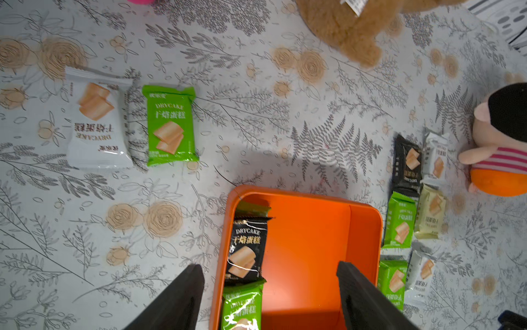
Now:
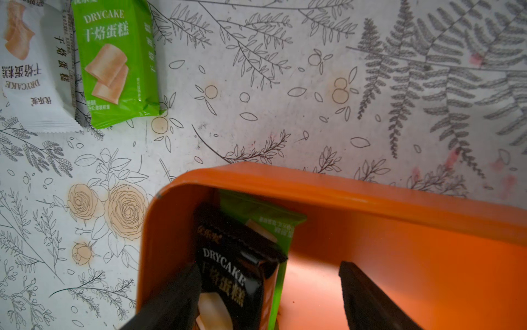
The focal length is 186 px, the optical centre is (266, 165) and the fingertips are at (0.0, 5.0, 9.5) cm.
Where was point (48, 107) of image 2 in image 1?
[113, 152]
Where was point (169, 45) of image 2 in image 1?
[201, 122]
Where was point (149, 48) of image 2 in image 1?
[193, 124]
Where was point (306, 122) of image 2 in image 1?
[271, 166]
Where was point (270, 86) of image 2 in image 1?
[255, 149]
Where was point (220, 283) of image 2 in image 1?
[246, 240]
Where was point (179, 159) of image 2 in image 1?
[205, 184]
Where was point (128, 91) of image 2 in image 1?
[181, 147]
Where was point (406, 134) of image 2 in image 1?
[307, 171]
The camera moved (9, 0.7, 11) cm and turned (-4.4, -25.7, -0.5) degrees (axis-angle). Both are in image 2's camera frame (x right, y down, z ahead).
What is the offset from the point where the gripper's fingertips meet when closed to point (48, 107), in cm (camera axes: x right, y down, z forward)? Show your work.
In image 1: (113, 152)
Lens distortion: small
With the camera's turn undone = (113, 152) rotated by (4.4, 25.7, 0.5) degrees = (220, 141)
Shift in x = 220 − 48 = 172 px
Pixels from centre = 220 − 266 = -46 px
Depth = (focal length × move right − pixels from centre × move ahead) / shift = (186 × 9 − (-46) × 11) / 172 = (1674 − (-506)) / 172 = 2180 / 172 = 12.7 cm
Right of the camera ≈ -15.0 cm
Down from the camera ≈ -3.8 cm
Offset = (right, down, depth) − fingertips = (-15.0, -3.8, 12.7) − (0.0, 5.0, 9.5) = (-15.0, -8.8, 3.2) cm
Between the fingers? no
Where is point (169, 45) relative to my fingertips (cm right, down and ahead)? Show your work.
In image 1: (201, 122)
Lens distortion: small
With the camera's turn undone = (201, 122) rotated by (4.4, 25.7, 0.5) degrees = (287, 109)
Shift in x = 287 − 169 = 118 px
Pixels from centre = 287 − 266 = 21 px
Depth = (focal length × move right − pixels from centre × move ahead) / shift = (186 × 9 − 21 × 11) / 118 = (1674 − 231) / 118 = 1443 / 118 = 12.2 cm
Right of the camera ≈ -6.4 cm
Down from the camera ≈ -7.4 cm
Offset = (right, down, depth) − fingertips = (-6.4, -7.4, 12.2) − (0.0, 5.0, 9.5) = (-6.4, -12.4, 2.7) cm
Between the fingers? no
